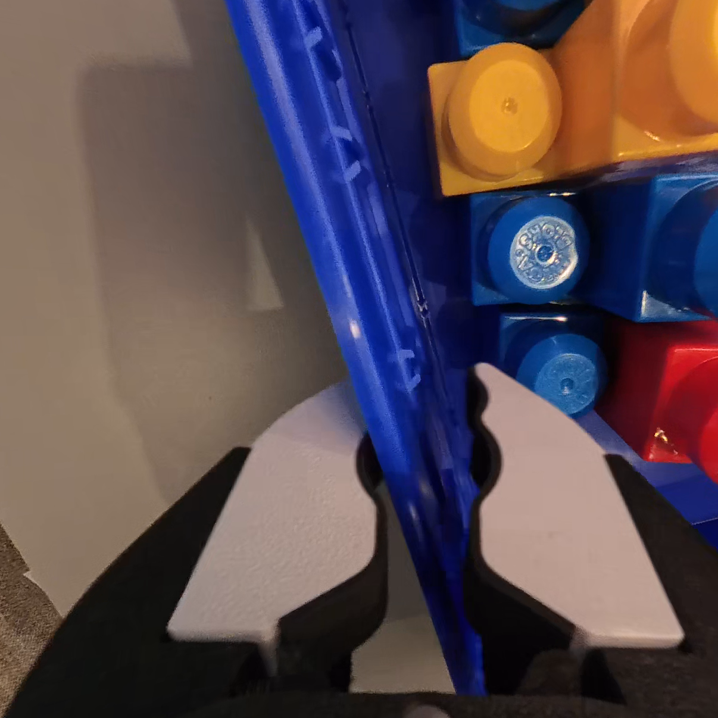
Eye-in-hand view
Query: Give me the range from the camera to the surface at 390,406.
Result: It's 9.3 centimeters away.
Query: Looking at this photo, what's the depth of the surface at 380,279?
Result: Estimated at 11.0 centimeters.
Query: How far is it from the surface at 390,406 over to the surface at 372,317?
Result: About 1.8 centimeters, straight-line.
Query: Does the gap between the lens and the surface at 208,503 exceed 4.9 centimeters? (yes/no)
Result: yes
